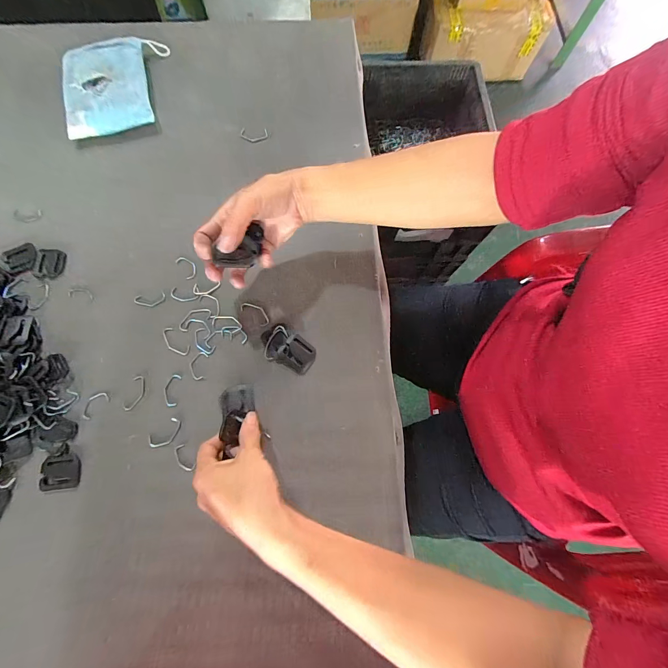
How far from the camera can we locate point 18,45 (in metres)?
0.524

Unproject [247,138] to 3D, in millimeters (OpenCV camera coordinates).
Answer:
(-127, -287, 465)

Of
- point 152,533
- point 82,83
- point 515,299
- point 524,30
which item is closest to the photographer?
point 152,533

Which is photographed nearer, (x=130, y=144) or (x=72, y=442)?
(x=72, y=442)

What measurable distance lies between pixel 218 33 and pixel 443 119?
1.518ft

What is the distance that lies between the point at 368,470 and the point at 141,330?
310 mm

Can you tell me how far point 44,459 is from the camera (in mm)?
337

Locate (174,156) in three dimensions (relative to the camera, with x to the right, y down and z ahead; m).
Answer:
(-0.228, -0.253, 0.453)

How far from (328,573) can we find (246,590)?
0.149 m

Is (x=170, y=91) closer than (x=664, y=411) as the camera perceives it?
No

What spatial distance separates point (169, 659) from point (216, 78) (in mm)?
743

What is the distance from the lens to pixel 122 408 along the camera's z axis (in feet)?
1.163

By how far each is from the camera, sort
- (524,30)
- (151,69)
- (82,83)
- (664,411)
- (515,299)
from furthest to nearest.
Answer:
(524,30) → (151,69) → (82,83) → (515,299) → (664,411)

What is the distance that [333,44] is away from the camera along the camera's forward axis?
522 mm

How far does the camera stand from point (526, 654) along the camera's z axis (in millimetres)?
190

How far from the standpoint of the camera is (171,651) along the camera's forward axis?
0.965ft

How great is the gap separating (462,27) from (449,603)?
1.793 m

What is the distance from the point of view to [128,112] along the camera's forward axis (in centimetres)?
44.5

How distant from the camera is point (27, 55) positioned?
53.4 cm

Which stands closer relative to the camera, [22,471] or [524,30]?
[22,471]

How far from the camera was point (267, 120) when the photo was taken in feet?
1.670

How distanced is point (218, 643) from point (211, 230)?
39.7 cm

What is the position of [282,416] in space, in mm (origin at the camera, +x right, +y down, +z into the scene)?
(-58, 92, 353)
